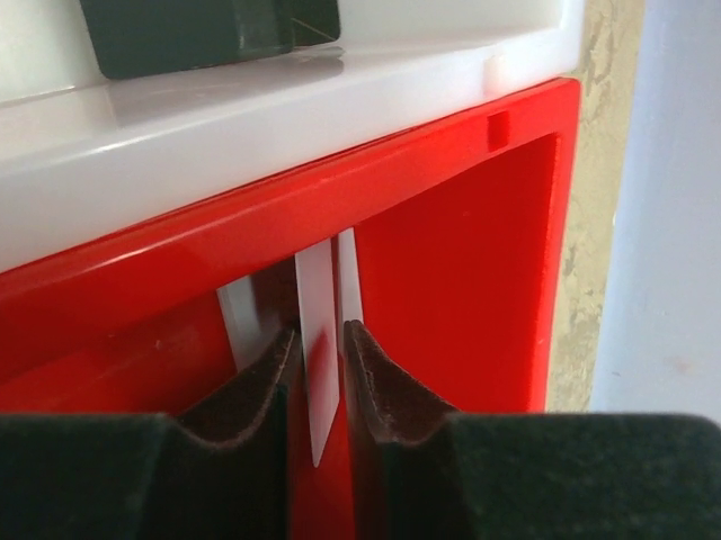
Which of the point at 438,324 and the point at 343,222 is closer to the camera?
the point at 343,222

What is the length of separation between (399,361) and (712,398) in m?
0.37

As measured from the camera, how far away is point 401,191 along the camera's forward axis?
0.08 metres

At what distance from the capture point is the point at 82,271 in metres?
0.05

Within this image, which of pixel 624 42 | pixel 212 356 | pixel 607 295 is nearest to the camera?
pixel 212 356

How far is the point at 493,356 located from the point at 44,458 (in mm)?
138

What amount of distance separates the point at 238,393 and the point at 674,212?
1.323ft

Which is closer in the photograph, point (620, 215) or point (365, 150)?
point (365, 150)

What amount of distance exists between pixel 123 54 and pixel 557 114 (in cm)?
9.7

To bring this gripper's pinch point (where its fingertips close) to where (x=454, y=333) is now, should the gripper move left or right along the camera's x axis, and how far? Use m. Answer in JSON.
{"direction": "right", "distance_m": 0.042}

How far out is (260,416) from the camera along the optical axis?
0.07m

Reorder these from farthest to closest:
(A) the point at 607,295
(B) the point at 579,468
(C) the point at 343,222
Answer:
(A) the point at 607,295, (C) the point at 343,222, (B) the point at 579,468

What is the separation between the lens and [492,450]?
0.03 metres

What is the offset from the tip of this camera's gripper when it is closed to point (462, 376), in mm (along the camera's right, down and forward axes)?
(45, 18, 16)

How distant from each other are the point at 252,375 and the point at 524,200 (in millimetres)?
79

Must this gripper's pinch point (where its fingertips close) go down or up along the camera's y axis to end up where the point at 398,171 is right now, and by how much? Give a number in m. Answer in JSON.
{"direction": "up", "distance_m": 0.034}

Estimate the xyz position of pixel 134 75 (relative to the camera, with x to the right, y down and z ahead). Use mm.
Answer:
(-52, -45, 110)

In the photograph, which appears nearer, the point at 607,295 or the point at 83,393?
the point at 83,393

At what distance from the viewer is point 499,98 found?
99 millimetres

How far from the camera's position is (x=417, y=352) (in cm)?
17.6

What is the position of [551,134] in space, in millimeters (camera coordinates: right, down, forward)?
(43, -31, 115)

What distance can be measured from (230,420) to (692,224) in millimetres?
413

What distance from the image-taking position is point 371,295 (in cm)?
18.2

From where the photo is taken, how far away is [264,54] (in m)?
0.13

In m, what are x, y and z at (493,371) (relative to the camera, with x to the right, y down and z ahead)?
(0.041, 0.032, 0.155)

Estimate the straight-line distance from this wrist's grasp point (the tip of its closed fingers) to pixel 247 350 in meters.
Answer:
0.03

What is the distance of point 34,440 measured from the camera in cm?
3.1
